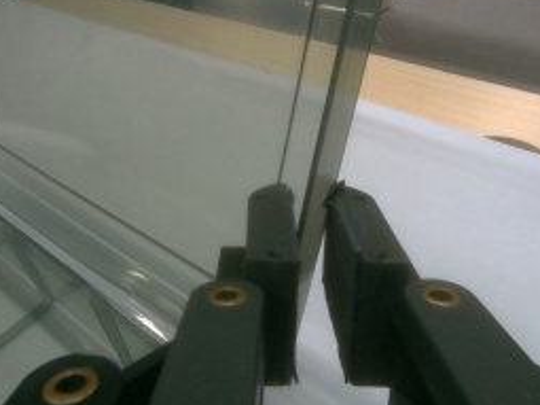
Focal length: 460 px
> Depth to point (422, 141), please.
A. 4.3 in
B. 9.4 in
B
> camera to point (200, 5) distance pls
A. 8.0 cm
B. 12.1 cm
B
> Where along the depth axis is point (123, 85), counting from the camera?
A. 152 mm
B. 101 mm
A
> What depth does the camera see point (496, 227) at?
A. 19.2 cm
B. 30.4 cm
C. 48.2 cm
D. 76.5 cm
A
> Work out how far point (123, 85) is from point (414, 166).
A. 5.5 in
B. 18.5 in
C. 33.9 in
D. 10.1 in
A
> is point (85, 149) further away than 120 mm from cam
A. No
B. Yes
B
